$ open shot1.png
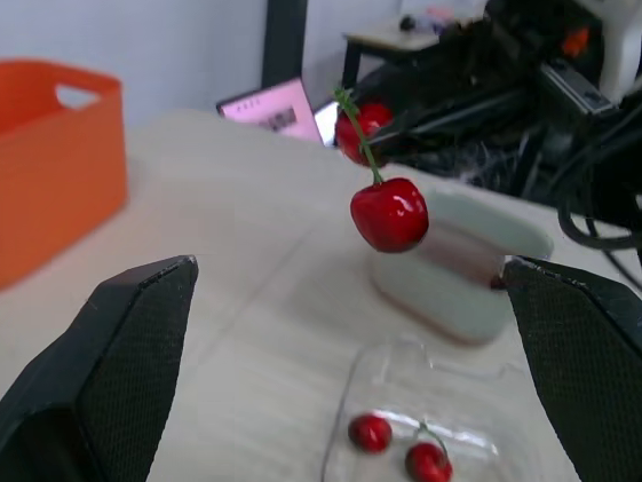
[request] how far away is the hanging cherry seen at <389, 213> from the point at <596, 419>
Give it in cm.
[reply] 9.2 centimeters
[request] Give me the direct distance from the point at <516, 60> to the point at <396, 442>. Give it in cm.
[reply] 27.4 centimeters
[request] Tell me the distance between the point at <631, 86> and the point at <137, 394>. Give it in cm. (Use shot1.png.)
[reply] 20.2 centimeters
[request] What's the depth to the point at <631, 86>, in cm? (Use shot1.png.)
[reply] 17.6 centimeters
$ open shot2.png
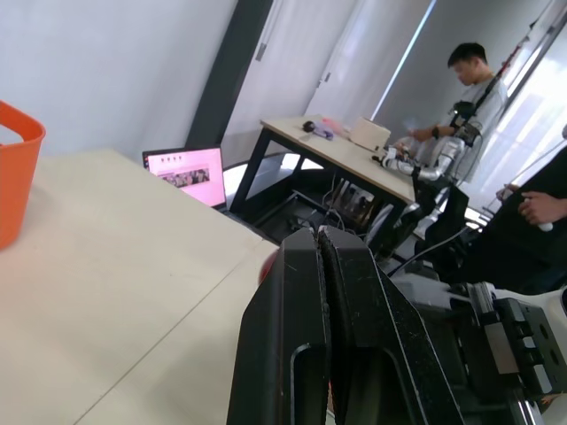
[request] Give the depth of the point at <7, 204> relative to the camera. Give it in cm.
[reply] 37.5 centimeters
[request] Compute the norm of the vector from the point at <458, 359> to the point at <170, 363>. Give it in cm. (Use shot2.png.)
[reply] 31.2 centimeters
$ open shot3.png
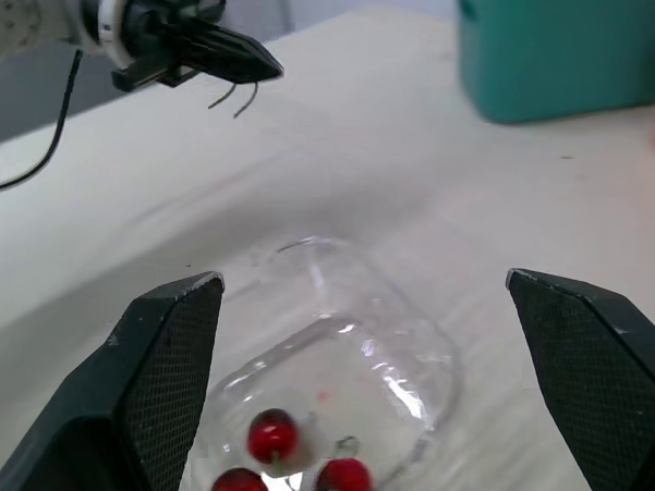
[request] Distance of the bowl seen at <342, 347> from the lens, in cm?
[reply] 30.9 centimeters
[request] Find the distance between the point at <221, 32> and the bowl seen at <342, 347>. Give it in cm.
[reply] 23.7 centimeters
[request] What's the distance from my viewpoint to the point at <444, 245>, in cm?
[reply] 36.5 centimeters
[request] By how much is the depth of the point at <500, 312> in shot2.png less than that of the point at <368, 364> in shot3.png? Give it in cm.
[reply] 14.4 centimeters
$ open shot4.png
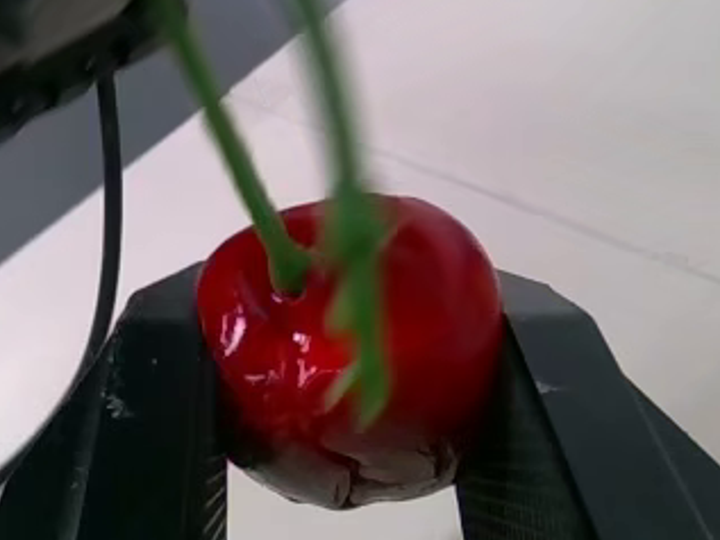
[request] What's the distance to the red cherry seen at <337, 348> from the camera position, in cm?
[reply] 7.1 centimeters
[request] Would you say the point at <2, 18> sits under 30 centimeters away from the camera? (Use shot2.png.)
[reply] no
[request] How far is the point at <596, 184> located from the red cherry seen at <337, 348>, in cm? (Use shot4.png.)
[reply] 37.0 centimeters
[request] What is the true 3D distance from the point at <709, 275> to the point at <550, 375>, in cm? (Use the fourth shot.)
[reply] 30.3 centimeters
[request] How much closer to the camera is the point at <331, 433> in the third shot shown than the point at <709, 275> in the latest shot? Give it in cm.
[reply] 8.6 centimeters
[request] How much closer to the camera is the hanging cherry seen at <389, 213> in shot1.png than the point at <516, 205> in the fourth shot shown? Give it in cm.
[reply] 28.4 centimeters
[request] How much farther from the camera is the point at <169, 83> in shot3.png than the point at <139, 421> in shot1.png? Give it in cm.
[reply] 24.8 centimeters
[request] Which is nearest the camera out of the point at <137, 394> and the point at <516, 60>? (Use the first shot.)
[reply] the point at <137, 394>
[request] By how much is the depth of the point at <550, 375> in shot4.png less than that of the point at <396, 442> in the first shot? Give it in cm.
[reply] 26.6 centimeters
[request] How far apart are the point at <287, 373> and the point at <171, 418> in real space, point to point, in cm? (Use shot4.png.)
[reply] 1.1 centimeters
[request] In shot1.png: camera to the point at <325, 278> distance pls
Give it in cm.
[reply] 48.0 centimeters
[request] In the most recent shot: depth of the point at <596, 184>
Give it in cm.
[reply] 42.1 centimeters
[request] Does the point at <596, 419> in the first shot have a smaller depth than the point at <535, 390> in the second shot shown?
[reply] yes
